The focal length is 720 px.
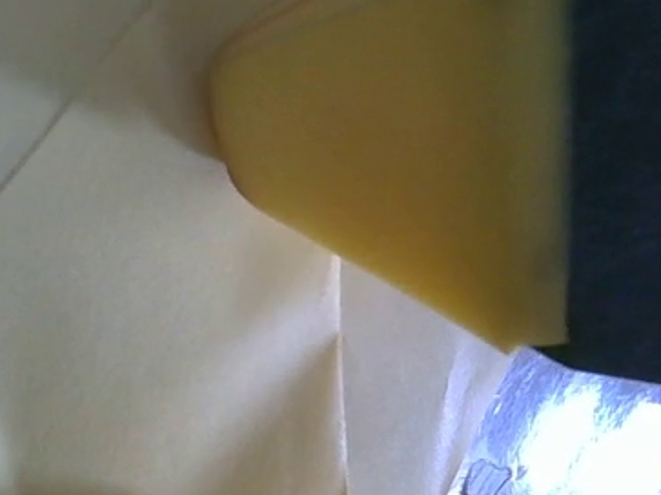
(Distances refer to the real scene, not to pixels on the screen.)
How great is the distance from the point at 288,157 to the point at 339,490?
0.06 meters

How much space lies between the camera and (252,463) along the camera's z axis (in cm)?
9.3

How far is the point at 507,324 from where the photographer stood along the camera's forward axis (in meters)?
0.06

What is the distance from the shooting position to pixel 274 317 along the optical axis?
0.09m

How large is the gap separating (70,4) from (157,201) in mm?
21

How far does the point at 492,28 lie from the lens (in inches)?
1.99

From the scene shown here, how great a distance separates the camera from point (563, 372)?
0.16 m

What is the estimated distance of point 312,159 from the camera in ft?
0.23

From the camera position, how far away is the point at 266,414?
0.09 m

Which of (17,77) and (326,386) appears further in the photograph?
(326,386)

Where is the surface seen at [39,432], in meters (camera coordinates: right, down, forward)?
(-0.029, 0.018, 0.071)

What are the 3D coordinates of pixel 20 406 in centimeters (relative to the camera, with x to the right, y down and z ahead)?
(-3.0, 1.5, 7.0)

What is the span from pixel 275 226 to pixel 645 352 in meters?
0.05

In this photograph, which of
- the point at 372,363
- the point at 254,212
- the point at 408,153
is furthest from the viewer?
the point at 372,363

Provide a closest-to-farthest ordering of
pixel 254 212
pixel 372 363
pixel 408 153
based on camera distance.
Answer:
1. pixel 408 153
2. pixel 254 212
3. pixel 372 363

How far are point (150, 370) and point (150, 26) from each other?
0.04m

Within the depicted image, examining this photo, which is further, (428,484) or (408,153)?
(428,484)

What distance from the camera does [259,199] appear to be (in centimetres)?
7.7

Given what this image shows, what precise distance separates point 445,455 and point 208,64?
8.2 cm

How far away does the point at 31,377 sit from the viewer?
7.0 cm

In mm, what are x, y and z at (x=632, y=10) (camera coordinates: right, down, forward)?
(21, -16, 49)

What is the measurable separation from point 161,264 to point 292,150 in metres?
0.02

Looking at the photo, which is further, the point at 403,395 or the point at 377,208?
the point at 403,395
